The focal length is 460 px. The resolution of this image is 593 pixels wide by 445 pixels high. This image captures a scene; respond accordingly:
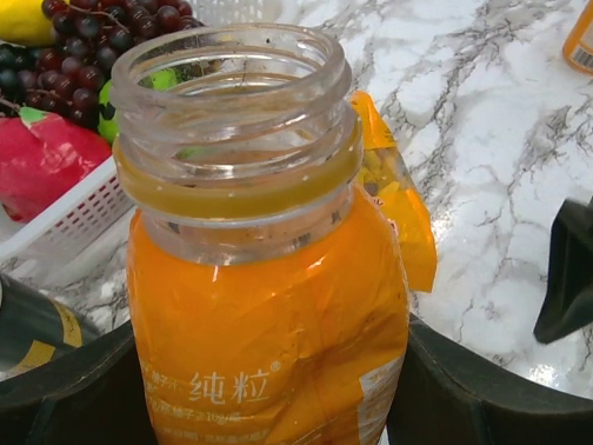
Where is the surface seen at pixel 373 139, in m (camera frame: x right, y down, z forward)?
(0.068, -0.072, 0.408)

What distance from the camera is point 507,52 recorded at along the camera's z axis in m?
0.526

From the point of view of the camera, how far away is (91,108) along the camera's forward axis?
1.307ft

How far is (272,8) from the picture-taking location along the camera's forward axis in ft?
1.425

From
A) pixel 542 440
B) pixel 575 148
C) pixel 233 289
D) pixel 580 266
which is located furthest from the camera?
pixel 575 148

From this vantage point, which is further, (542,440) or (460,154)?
(460,154)

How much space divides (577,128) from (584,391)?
0.870ft

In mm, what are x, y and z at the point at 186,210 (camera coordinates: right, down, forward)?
(-15, -2, 63)

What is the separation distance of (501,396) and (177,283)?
2.07 inches

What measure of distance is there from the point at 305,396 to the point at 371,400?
0.068 ft

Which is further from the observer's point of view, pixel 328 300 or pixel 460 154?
pixel 460 154

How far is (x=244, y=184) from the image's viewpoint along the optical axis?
0.061 m

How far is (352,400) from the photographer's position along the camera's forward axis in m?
0.088

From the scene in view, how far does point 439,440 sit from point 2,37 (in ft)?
1.666

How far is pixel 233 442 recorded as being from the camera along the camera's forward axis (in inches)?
3.03

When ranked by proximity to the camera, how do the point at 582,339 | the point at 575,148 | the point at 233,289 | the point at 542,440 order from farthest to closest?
1. the point at 575,148
2. the point at 582,339
3. the point at 233,289
4. the point at 542,440

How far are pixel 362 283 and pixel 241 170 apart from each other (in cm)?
3.1

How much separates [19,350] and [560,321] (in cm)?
31.8

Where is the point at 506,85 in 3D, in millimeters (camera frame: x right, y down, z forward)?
(227, -148, 503)

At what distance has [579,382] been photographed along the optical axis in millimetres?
359

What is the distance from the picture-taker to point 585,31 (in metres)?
0.479

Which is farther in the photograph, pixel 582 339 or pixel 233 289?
pixel 582 339

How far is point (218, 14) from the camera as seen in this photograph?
48.7 centimetres
